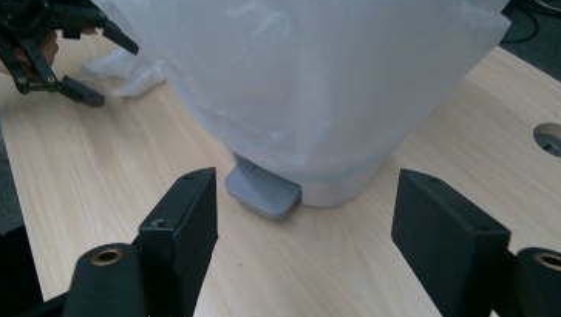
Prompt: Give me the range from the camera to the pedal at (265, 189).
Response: 307 mm

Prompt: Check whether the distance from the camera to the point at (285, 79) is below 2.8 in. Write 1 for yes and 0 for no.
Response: 0

